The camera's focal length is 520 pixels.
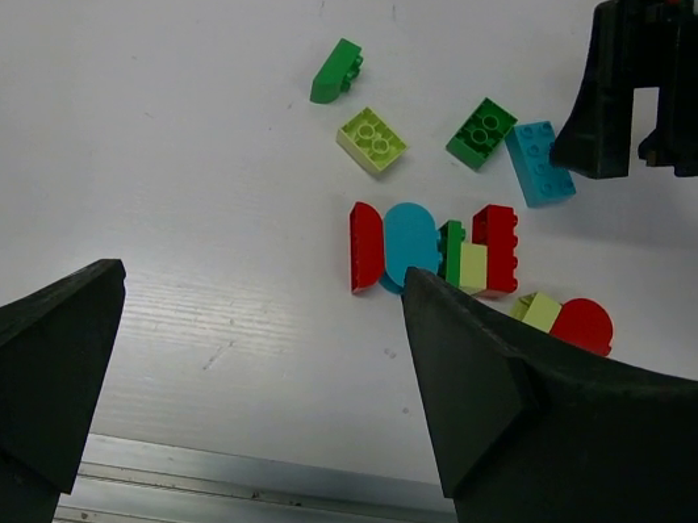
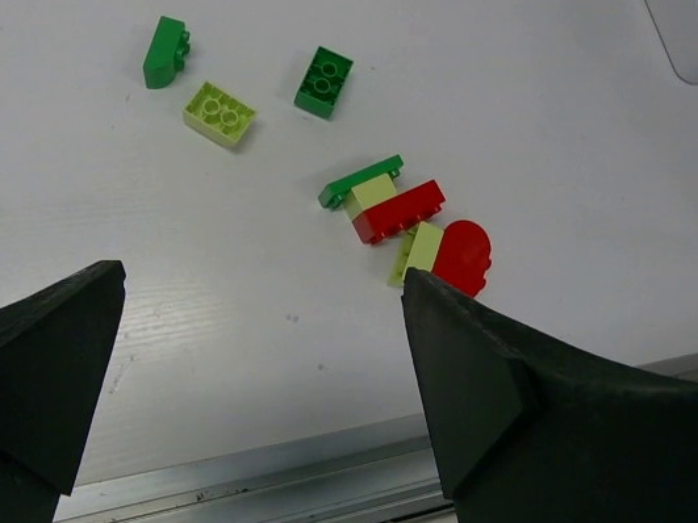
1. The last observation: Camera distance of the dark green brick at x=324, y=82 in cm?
Approximately 40.8 cm.
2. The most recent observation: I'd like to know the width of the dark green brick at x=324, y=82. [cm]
Approximately 3.2 cm.
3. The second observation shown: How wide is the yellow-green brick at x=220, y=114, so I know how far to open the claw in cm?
Approximately 4.8 cm.
